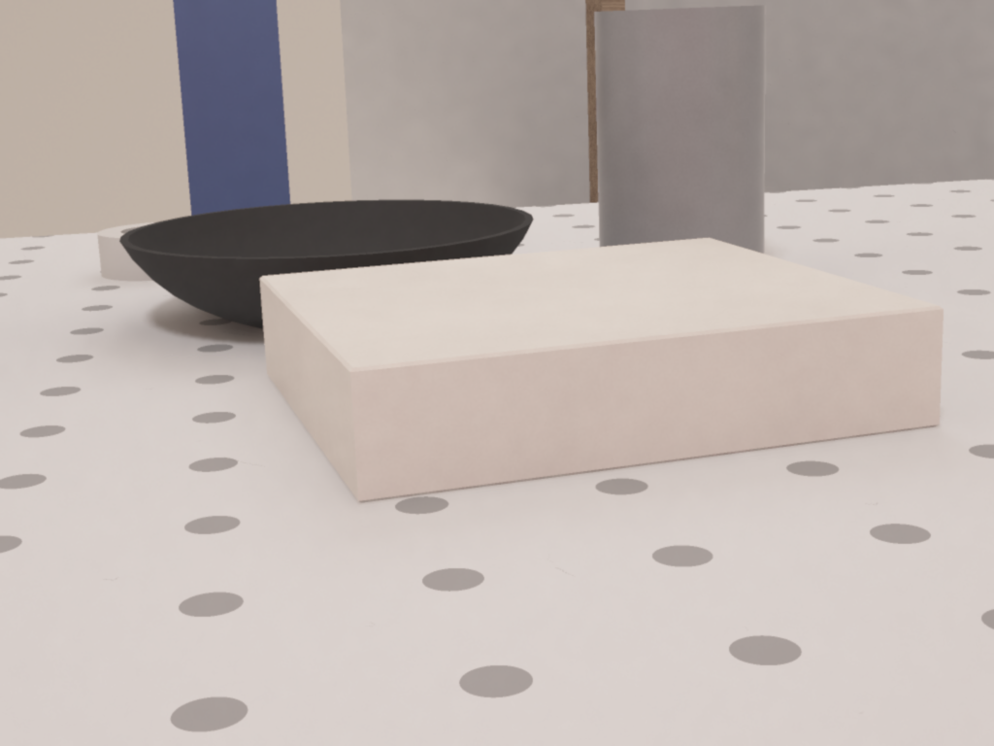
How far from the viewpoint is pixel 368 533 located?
12.40 inches

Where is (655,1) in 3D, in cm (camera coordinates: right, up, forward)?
(48.9, 114.4, 451.9)

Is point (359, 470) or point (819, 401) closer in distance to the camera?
point (359, 470)

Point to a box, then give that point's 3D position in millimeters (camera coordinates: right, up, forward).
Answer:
[589,362], at (22, 2, 344)

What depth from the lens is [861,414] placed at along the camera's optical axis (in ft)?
1.212

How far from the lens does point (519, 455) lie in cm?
34.4

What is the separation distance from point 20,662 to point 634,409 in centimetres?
15.5

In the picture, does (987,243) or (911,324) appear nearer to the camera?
(911,324)

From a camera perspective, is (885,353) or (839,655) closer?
(839,655)

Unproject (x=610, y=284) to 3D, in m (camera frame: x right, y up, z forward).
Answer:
(0.032, 0.025, 0.417)

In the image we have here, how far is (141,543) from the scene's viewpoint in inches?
12.37

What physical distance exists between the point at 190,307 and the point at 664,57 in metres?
0.207

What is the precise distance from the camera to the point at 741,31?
0.539 m

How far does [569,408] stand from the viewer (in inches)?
13.58

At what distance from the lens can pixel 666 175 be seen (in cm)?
54.7

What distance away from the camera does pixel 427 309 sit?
15.38 inches

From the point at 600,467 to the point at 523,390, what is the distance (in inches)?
1.10

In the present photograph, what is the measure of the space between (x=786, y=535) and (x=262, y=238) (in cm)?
35.2
